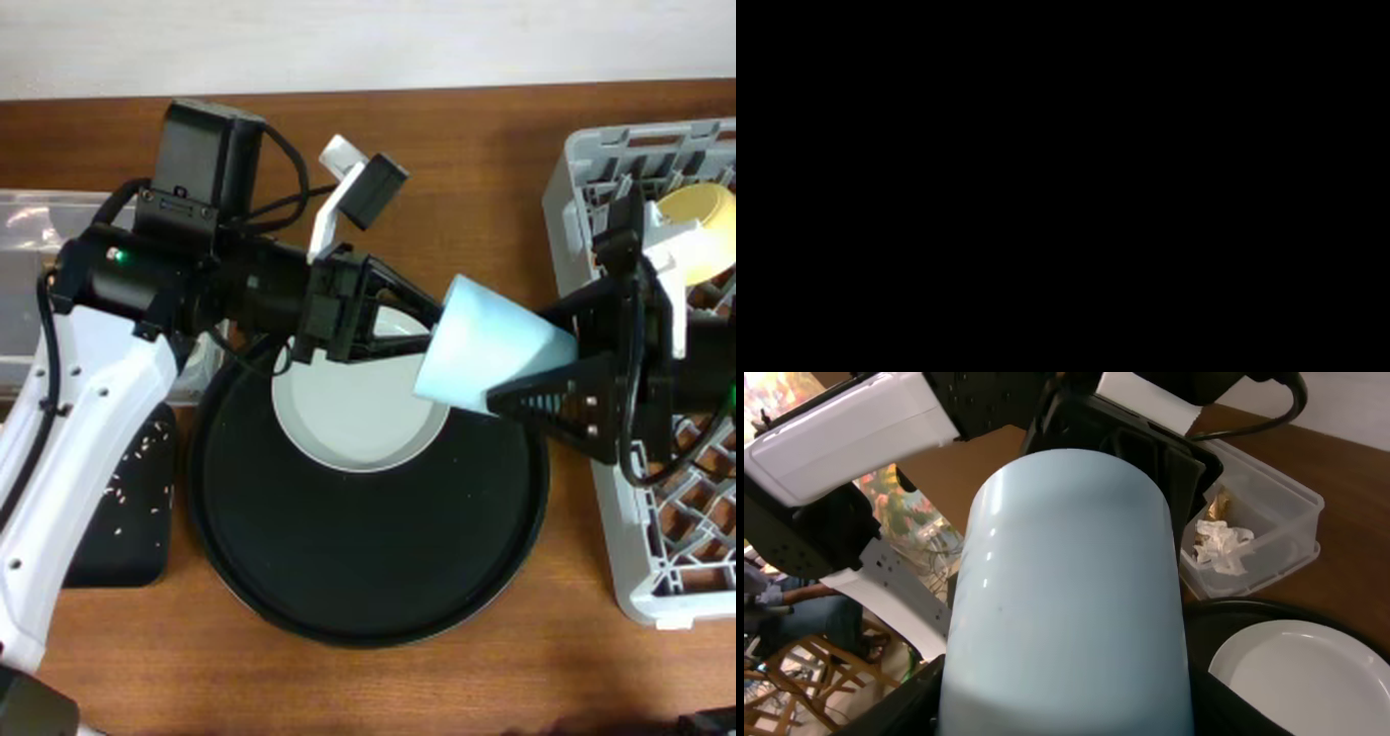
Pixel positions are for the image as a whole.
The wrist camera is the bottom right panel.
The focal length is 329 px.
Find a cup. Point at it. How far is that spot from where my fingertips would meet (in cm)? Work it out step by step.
Where the fingertips would meet: at (1063, 673), depth ≈ 9.5 cm
Cup: at (1067, 595), depth ≈ 7.3 cm
Ahead = object depth - fingertip depth = 7.3 - 9.5 = -2.2 cm
Right of the fingertips ≈ 0.1 cm
Down from the fingertips ≈ -2.6 cm
Total distance = sqrt(ahead^2 + right^2 + down^2) = sqrt((-2.2)^2 + 0.1^2 + (-2.6)^2) = 3.4 cm
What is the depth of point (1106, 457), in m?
0.092
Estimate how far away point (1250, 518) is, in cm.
58.2
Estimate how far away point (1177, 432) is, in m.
0.160
